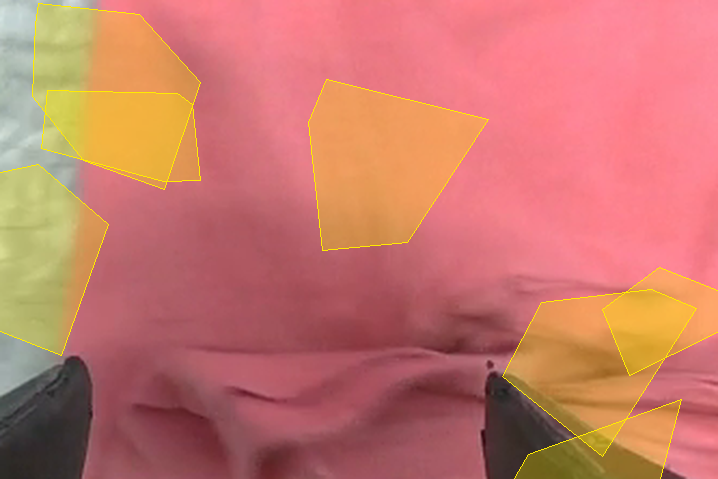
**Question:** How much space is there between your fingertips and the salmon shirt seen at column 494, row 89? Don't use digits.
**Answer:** Fifteen centimetres.

